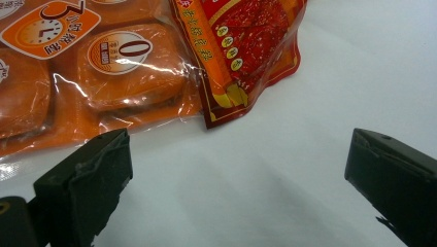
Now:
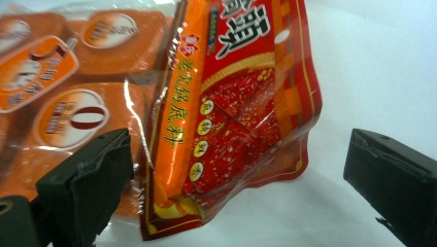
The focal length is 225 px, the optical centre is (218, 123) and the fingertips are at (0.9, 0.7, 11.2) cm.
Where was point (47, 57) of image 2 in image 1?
[63, 15]
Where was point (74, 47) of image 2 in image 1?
[86, 6]
